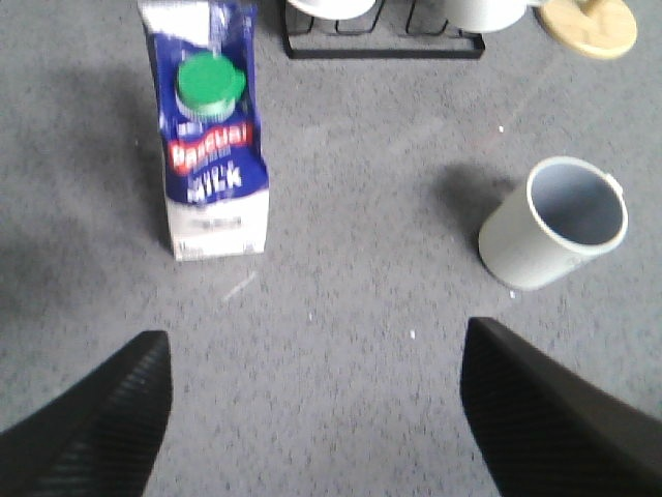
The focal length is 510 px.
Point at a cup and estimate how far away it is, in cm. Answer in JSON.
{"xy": [564, 217], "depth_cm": 45.0}
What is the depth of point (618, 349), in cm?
45.9
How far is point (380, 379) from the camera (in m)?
0.418
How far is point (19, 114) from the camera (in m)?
0.457
